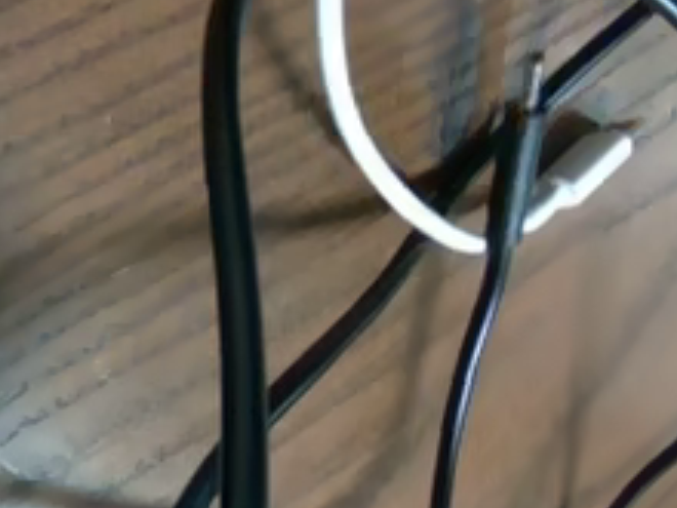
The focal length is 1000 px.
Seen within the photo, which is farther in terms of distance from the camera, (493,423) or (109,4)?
(493,423)

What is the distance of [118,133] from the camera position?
0.386 ft

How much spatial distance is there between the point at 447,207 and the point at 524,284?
0.031 metres

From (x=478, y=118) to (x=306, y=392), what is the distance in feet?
0.168

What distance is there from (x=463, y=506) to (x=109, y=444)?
8.6 centimetres

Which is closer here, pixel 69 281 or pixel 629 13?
pixel 69 281

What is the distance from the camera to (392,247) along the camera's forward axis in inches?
6.20

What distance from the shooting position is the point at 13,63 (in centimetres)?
10.6

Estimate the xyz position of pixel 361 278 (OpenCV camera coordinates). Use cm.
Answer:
(0.3, 0.4, 15.4)

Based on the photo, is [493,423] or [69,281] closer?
[69,281]

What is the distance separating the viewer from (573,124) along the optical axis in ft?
0.601

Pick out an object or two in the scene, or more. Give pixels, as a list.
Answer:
- black cable (229, 254)
- white cable (336, 63)

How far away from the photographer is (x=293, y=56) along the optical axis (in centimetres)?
13.4

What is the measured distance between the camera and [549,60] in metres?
0.173

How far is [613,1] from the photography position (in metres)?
0.181

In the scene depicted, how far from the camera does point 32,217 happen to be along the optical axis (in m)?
0.112

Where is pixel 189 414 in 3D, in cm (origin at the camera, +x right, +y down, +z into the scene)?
(-2.1, 2.2, 13.6)
